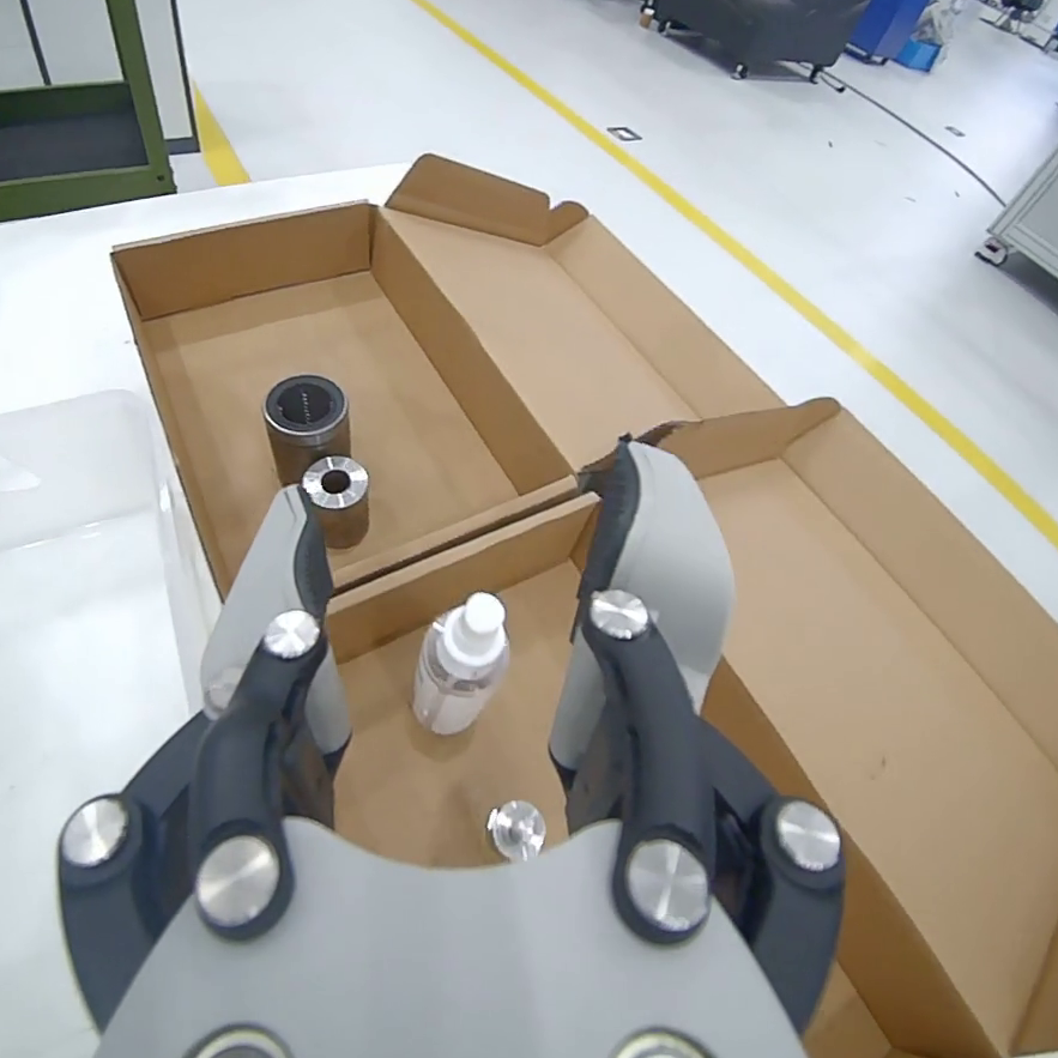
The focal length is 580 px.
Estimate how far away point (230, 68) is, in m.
2.03
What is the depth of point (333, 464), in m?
0.35
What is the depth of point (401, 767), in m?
0.30
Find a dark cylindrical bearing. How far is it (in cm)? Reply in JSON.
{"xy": [303, 407], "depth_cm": 36.5}
